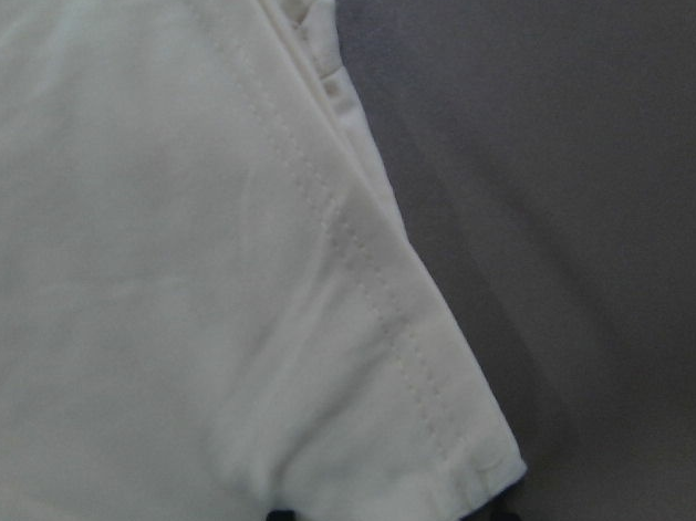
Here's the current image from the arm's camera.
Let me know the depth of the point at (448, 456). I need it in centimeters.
13.7 cm from the camera.
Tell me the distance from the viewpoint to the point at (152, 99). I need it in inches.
Close to 6.0 in.
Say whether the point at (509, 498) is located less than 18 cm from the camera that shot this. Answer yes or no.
yes
